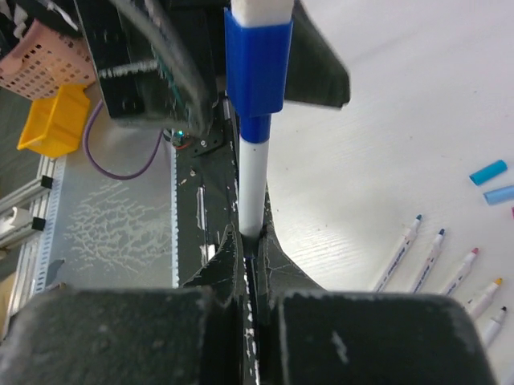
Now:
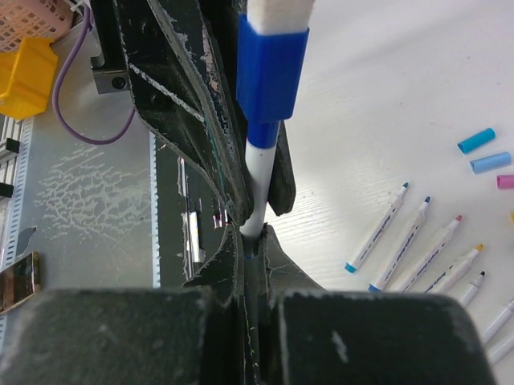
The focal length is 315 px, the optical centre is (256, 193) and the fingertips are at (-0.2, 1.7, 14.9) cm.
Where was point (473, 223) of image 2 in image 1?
[490, 256]
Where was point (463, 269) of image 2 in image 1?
[483, 303]
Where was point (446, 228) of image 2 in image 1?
[462, 261]
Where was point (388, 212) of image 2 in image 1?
[402, 244]
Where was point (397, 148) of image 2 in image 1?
[409, 181]
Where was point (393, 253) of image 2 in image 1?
[410, 286]
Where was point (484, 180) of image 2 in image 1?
[499, 212]
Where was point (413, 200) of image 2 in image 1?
[427, 232]
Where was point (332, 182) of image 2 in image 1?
[346, 215]
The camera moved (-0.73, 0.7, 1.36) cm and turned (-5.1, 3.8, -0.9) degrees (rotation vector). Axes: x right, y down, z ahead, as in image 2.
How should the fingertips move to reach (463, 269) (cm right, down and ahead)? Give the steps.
Same point in image 1: (483, 303)
Lens distortion: small
Without the rotation = (483, 303) rotated by (5.1, -3.8, 0.9) degrees = (446, 272)
Parallax in x = 446 - 463 = -17 px
Pixels from centre = 446 - 256 = 190 px
Depth = (focal length · move right - pixels from centre · move ahead) / parallax = (315 · (-0.73) - 190 · 1.36) / (-17) = (-229.95 - 258.4) / (-17) = -488.35 / (-17) = 28.7 cm
Right of the camera ≈ 19.1 cm
Down from the camera ≈ 7.0 cm
Offset = (right, down, depth) - fingertips = (19.1, 7.0, 28.7) - (-0.2, 1.7, 14.9) = (19.3, 5.3, 13.8) cm
Is that point where the fingertips would close? no
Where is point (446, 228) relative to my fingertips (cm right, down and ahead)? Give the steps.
Same point in image 1: (462, 261)
Lens distortion: small
Without the rotation = (462, 261) rotated by (5.1, -3.8, 0.9) degrees = (430, 233)
Parallax in x = 430 - 446 = -16 px
Pixels from centre = 430 - 256 = 174 px
Depth = (focal length · move right - pixels from centre · move ahead) / parallax = (315 · (-0.73) - 174 · 1.36) / (-16) = (-229.95 - 236.64) / (-16) = -466.59 / (-16) = 29.2 cm
Right of the camera ≈ 17.8 cm
Down from the camera ≈ 3.3 cm
Offset = (right, down, depth) - fingertips = (17.8, 3.3, 29.2) - (-0.2, 1.7, 14.9) = (18.0, 1.6, 14.3) cm
Is that point where the fingertips would close? no
